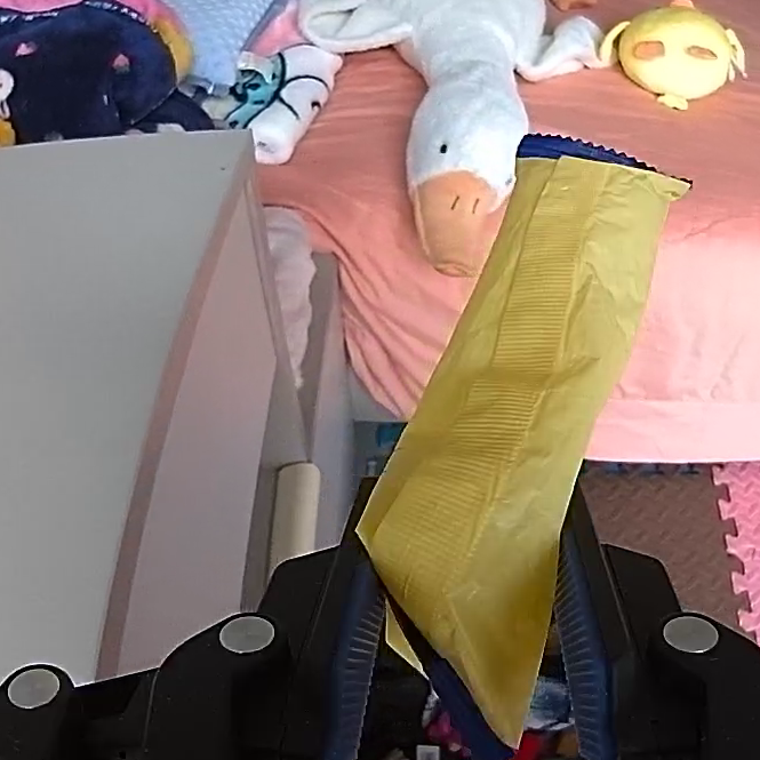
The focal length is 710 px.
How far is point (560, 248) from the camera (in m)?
0.13
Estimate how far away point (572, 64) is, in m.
1.02
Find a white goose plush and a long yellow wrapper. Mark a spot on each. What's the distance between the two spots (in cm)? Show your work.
White goose plush: at (458, 0), depth ≈ 90.7 cm
Long yellow wrapper: at (471, 495), depth ≈ 10.3 cm
Gap across the image ≈ 50.5 cm
Depth gap = 90.7 − 10.3 = 80.4 cm
Total distance = √(gap across the image² + depth gap²) = √(50.5² + 80.4²) = 94.9 cm
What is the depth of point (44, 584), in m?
0.19
